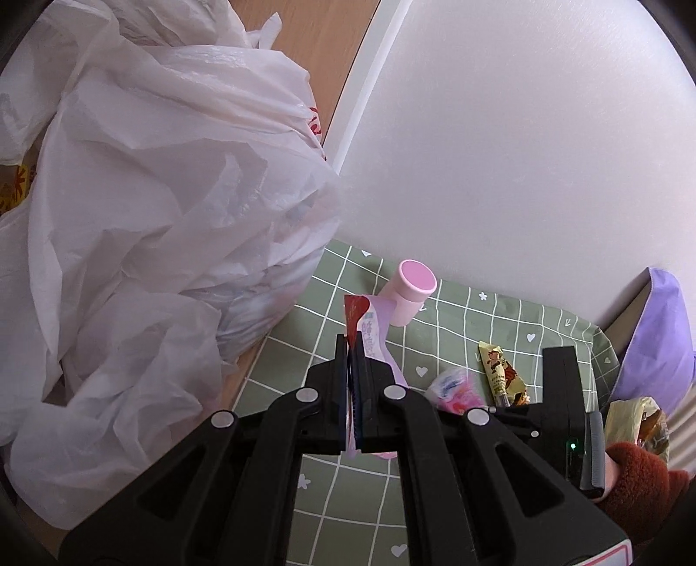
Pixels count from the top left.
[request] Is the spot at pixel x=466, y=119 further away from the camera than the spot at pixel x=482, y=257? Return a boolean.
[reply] false
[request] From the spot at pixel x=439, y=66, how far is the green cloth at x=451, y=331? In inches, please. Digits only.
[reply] 12.3
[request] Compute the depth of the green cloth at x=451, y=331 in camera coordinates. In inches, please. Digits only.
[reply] 12.7
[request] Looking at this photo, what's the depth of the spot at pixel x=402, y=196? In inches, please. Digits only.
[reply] 11.9
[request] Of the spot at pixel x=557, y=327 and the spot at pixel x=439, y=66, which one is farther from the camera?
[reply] spot at pixel x=557, y=327
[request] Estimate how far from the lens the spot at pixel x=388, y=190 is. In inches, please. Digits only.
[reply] 11.9
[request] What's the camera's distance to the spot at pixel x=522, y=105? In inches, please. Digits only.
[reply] 7.7
